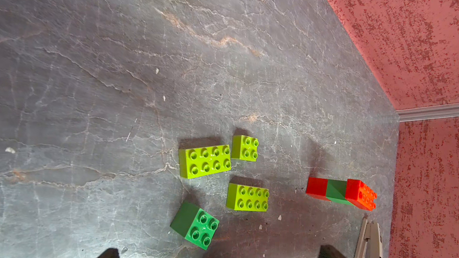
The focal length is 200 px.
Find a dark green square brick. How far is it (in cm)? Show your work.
Pixel: (195, 225)
Edge pixels: (176, 214), (213, 235)
Size in the image = √((213 - 176)² + (235 - 214)²) = 43 px
Actual size ≈ 4.8 cm
Depth = focal length × actual size / size in the image = 200 × 4.8 / 43 = 22.3 cm
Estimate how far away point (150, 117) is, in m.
0.23
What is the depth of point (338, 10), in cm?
52.0
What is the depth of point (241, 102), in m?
0.30
